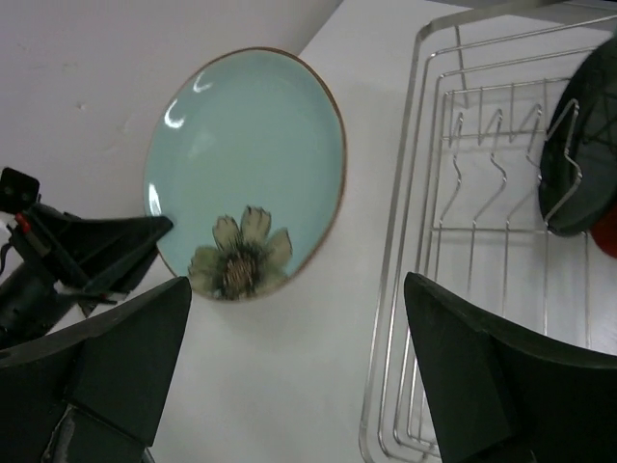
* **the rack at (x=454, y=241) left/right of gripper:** Right
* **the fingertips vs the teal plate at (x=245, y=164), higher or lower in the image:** Lower
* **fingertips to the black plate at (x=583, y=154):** 25.7 cm
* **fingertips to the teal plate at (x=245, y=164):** 16.6 cm
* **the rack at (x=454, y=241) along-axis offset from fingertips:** 16.1 cm
